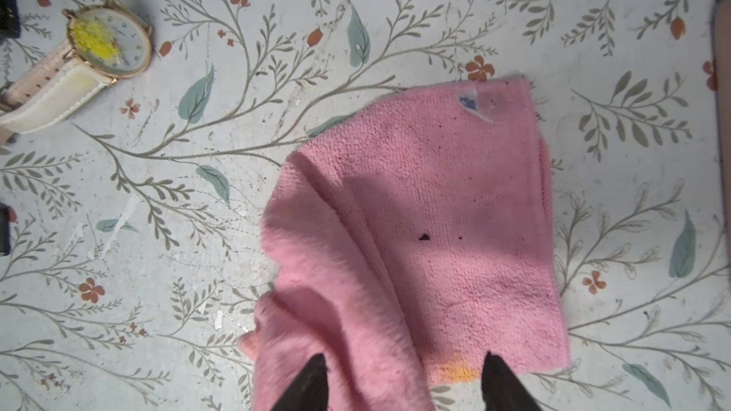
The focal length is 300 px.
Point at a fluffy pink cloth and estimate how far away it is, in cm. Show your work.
Position in the image: (406, 221)
Opposite edges: (275, 284), (552, 256)
Size in pixels = sqrt((552 - 275)^2 + (284 - 256)^2) = 278 px
Real size ≈ 14.9 cm
Distance = focal length * real size / size in pixels = 300 * 14.9 / 278 = 16.1 cm
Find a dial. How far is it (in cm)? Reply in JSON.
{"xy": [115, 47], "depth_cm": 15.8}
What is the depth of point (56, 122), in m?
0.163
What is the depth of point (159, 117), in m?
0.172
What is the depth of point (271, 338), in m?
0.147
